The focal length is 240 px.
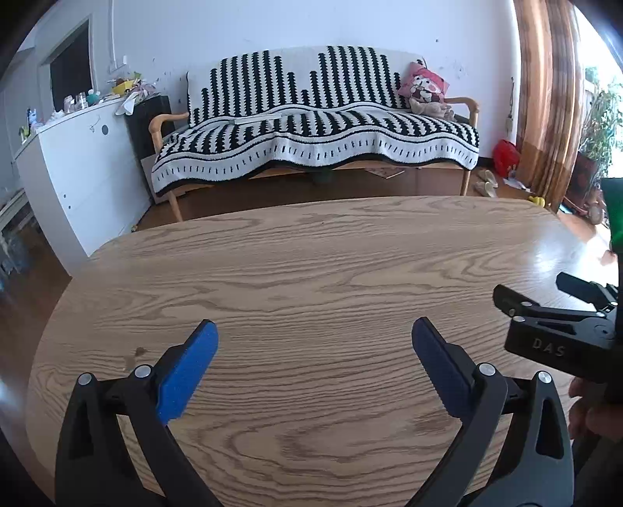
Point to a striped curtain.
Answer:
(546, 98)

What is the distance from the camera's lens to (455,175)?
5.402ft

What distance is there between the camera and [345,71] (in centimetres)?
117.6

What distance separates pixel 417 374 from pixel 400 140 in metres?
1.003

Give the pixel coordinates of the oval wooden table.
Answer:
[311,273]

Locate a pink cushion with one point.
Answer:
[425,85]

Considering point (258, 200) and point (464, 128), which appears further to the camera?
point (258, 200)

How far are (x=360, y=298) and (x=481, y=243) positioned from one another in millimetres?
238

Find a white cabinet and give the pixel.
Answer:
[73, 163]

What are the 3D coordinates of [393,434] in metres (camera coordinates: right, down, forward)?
(0.068, 0.151, 0.150)

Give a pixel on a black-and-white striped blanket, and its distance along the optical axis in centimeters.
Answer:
(311, 129), 91.2 centimeters

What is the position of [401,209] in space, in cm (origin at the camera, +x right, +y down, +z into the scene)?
(15.9, -7.8, 40.4)

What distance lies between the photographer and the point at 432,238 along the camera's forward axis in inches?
13.37

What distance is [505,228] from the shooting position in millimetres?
350

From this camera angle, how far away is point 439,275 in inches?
11.06

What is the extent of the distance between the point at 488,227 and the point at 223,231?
478 millimetres

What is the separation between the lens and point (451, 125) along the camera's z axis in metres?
0.936

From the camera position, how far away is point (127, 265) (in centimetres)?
33.4

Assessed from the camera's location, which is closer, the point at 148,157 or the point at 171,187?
the point at 171,187

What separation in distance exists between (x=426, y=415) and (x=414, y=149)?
3.513 feet

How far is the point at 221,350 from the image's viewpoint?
223 mm

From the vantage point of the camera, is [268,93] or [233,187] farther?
[233,187]
